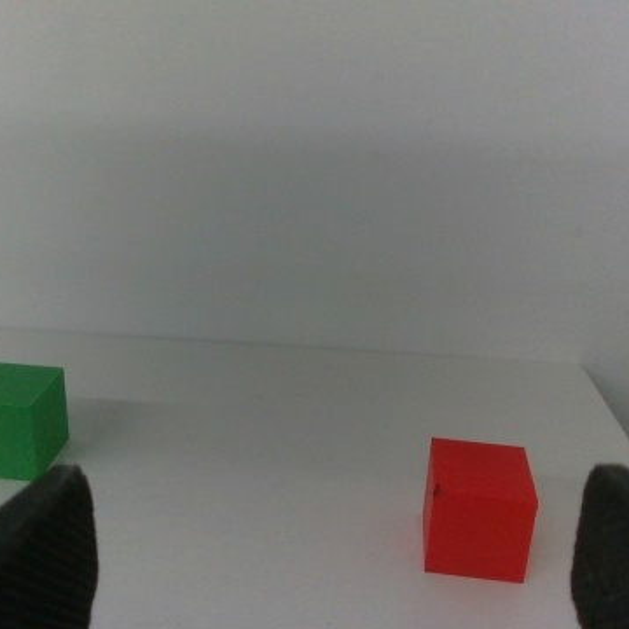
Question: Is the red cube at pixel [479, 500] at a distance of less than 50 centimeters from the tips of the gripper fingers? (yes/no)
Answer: yes

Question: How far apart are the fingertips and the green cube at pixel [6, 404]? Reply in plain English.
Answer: The separation between the fingertips and the green cube at pixel [6, 404] measures 37.2 centimeters.

